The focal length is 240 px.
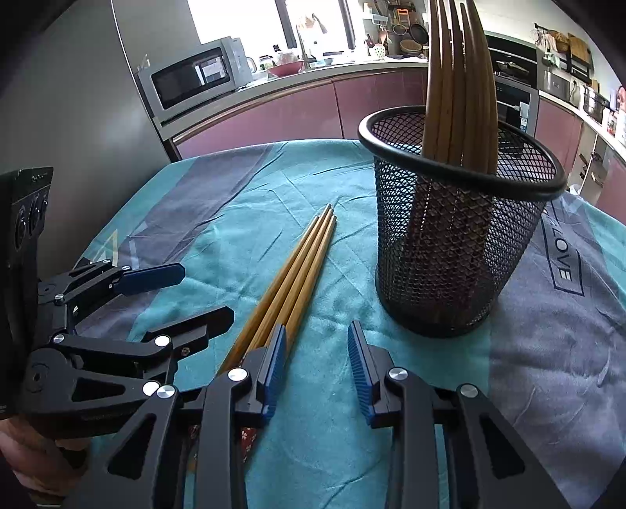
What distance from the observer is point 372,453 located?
0.283 ft

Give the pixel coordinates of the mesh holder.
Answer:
(450, 251)

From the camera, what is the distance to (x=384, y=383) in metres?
0.075

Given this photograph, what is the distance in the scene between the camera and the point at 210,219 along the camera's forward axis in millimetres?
232

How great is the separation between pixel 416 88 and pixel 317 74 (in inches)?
41.26

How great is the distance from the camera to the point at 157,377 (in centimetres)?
7.6

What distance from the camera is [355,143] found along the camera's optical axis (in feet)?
0.838

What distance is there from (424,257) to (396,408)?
56 millimetres

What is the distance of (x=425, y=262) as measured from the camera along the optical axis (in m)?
0.088

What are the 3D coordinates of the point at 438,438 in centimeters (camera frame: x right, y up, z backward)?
(5.8, -7.9, -8.2)

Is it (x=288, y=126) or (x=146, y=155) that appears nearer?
(x=146, y=155)

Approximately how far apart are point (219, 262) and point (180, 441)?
0.155 m

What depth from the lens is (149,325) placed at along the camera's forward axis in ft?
0.521

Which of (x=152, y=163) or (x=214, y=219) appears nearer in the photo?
(x=214, y=219)

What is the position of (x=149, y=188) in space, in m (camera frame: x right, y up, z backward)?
(-0.321, 0.159, -0.363)

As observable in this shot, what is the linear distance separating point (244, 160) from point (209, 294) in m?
0.220

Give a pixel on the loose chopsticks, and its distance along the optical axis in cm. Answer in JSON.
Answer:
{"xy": [292, 282], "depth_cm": 15.7}

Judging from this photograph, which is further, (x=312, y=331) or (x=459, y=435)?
(x=312, y=331)

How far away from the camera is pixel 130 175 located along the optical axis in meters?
0.420
